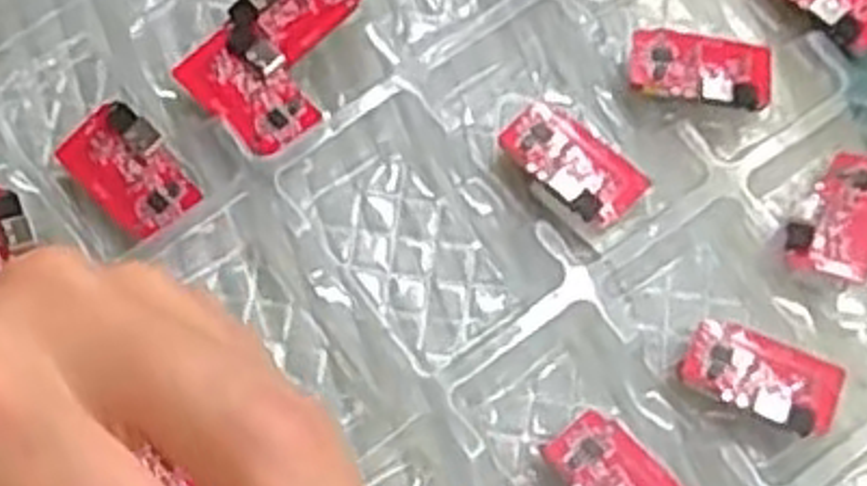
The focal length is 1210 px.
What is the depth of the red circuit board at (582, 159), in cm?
29.7
